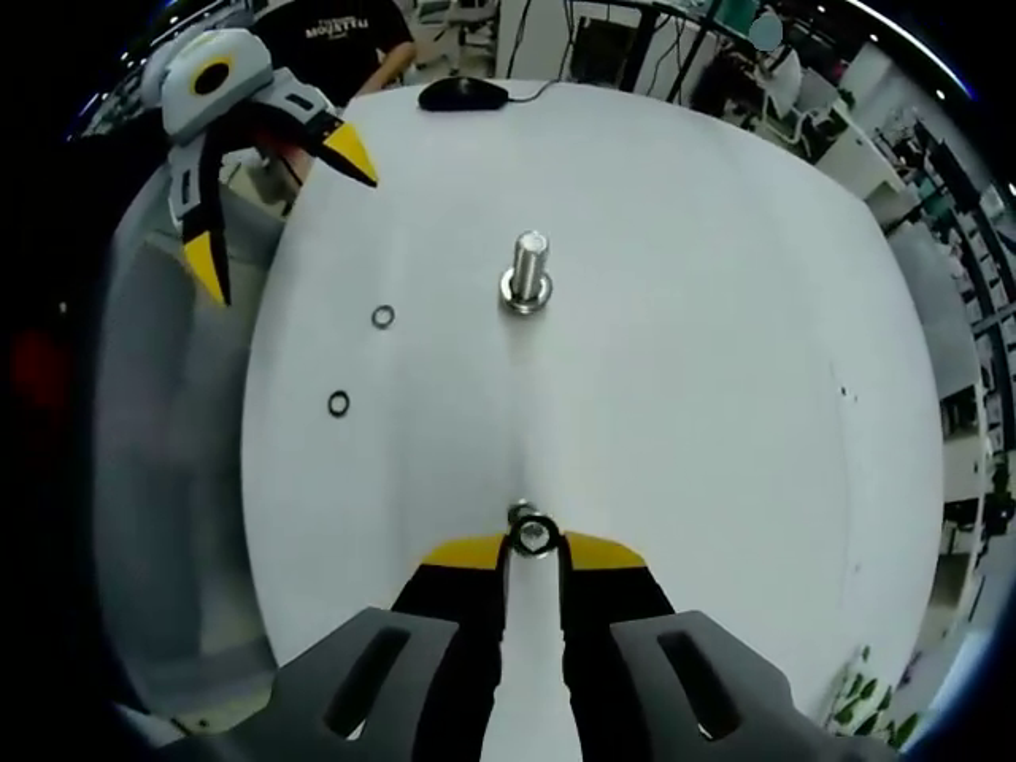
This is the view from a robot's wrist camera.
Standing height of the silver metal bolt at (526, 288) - 6.6 centimeters.
